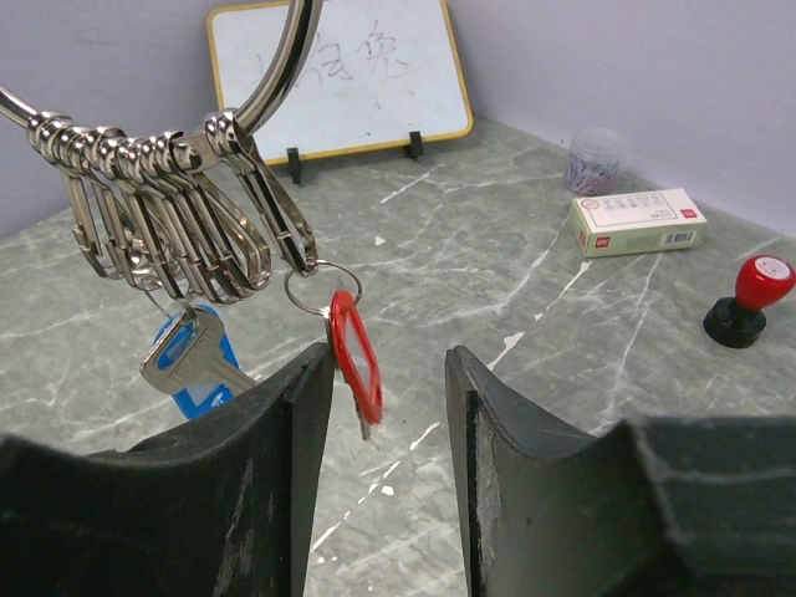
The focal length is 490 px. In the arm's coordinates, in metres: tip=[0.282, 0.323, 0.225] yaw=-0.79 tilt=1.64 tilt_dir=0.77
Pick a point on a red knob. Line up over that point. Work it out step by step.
Red knob: at (766, 279)
Where the gripper would land: (420, 558)
Offset right in the image ≈ 0.260 m
Offset up in the image ≈ 0.163 m
Image right, in the arm's axes = (cos(yaw), sin(yaw)) = (cos(-0.79), sin(-0.79)) = (0.704, -0.710)
Image up, in the arm's axes = (-sin(yaw), cos(yaw)) = (0.710, 0.704)
Move = offset right × image right + offset up × image up = 0.260 × (0.704, -0.710) + 0.163 × (0.710, 0.704) = (0.299, -0.070) m
Goal = tip + move = (0.282, 0.323) + (0.299, -0.070) = (0.581, 0.253) m
Length of the move = √(0.299² + (-0.070)²) = 0.307 m
Lined up already (within 0.02 m)? 0.307 ≥ 0.02, so no
